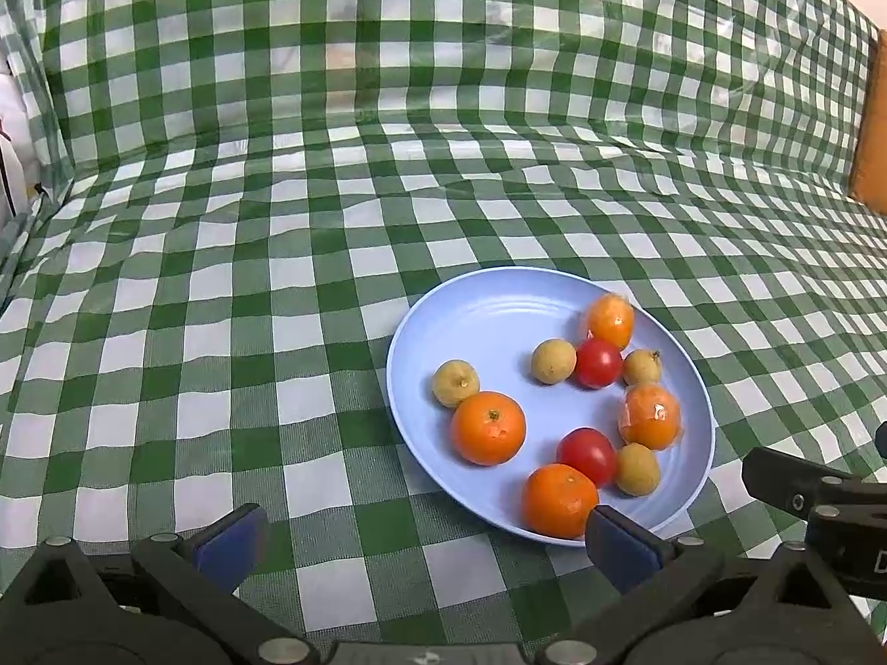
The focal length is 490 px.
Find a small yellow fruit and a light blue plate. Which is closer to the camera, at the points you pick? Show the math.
Small yellow fruit: at (554, 357), depth ≈ 28.6 cm
Light blue plate: at (493, 315), depth ≈ 32.4 cm
Comparison: 28.6 < 32.4
Closer: small yellow fruit
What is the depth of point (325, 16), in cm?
40.5
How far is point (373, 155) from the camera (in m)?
0.454
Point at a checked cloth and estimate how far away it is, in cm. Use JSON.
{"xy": [277, 147], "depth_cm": 46.1}
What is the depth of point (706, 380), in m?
0.321
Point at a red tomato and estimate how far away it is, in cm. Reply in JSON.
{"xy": [583, 449], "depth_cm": 24.1}
